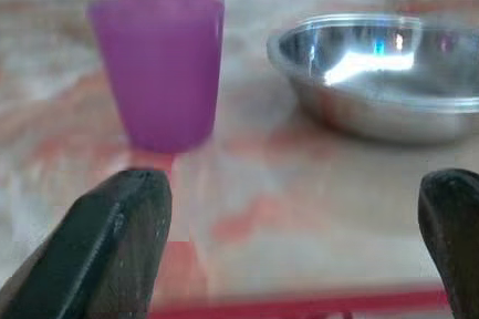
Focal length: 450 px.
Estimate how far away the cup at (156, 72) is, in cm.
25.1
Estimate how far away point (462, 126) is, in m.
0.255
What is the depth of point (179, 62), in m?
0.236
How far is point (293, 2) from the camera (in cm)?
62.4
